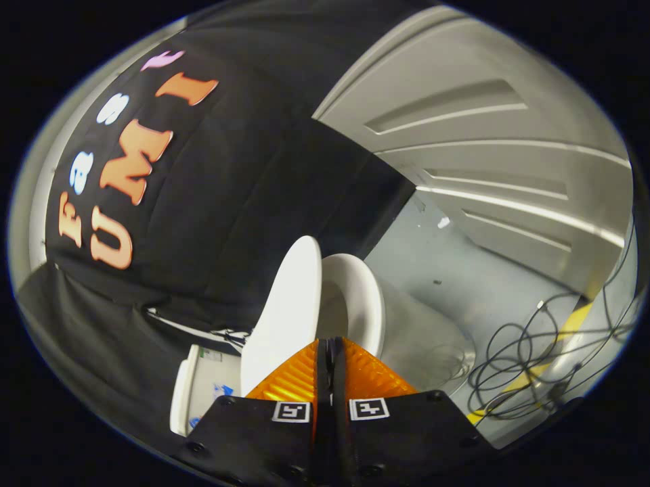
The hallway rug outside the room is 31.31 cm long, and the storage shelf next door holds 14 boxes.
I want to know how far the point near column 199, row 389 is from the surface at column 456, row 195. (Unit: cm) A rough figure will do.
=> 76 centimeters
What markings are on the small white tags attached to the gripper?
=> They have black and white square patterns, like printed fiducial markers.
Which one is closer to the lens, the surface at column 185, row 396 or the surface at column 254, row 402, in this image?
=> The surface at column 254, row 402
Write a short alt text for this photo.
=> A fisheye view from a gripper with orange fingers facing a white toilet with its lid raised, beside a black curtain with colorful letters.
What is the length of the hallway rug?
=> The hallway rug is 31.31 cm long.
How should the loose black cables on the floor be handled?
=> Coil them neatly, without yanking.
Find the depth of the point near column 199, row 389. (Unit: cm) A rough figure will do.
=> 40 centimeters
